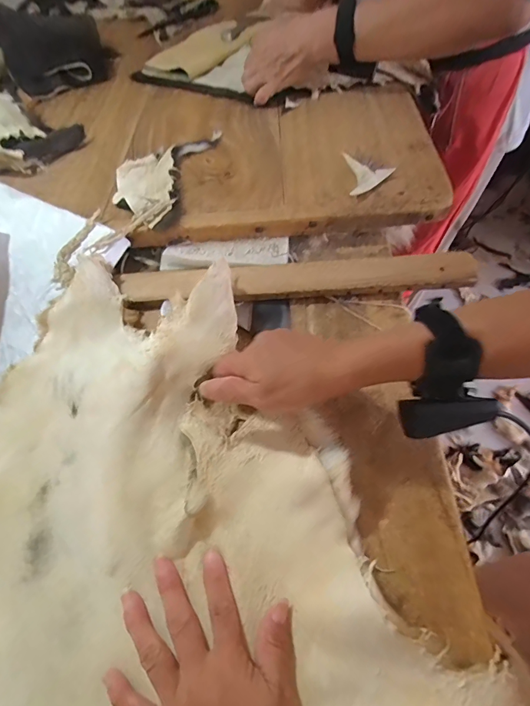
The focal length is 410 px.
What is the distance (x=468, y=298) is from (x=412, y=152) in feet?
3.744

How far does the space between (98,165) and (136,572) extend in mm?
521

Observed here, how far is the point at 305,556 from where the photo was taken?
297mm

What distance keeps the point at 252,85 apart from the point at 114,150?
23.0cm

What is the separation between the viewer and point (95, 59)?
701 millimetres

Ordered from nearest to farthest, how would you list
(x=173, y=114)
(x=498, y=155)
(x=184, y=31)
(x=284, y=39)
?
(x=284, y=39) → (x=173, y=114) → (x=498, y=155) → (x=184, y=31)

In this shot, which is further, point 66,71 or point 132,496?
point 66,71

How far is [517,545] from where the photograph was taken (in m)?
1.084

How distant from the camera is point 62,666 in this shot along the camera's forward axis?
10.81 inches

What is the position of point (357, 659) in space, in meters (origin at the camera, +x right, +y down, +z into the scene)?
(0.060, 0.200, 0.263)

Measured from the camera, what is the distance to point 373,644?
26.5cm

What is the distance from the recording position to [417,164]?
51.2 cm

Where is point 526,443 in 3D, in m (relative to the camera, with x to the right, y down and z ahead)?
(0.787, 0.272, 1.221)

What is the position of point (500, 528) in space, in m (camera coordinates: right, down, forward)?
(0.647, 0.482, 1.112)

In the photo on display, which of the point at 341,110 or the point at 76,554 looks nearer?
the point at 76,554

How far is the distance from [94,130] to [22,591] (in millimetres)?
613

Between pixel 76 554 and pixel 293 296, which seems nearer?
pixel 76 554

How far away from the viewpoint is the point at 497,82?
2.194 ft

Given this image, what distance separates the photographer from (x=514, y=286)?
61.69 inches

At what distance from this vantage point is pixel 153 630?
0.281 meters

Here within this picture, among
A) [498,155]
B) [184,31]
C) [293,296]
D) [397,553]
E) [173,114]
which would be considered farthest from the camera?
[184,31]

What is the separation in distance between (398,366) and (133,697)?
0.920ft

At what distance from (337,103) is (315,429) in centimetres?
51.8
